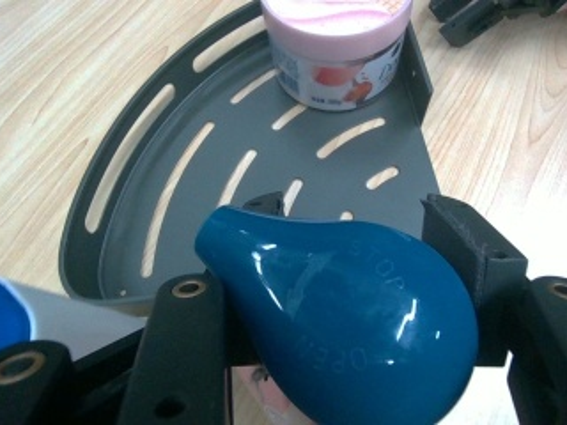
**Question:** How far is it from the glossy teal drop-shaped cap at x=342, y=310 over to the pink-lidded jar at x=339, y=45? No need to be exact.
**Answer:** 7 inches

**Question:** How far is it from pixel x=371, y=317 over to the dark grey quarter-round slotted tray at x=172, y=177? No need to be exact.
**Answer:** 9 inches

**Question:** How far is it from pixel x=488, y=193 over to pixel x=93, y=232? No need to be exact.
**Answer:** 10 inches

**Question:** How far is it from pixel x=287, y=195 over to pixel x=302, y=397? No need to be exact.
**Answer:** 7 inches

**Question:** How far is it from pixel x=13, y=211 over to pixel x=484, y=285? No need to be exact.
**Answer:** 12 inches

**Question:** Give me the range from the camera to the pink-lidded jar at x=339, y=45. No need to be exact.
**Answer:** 9 inches

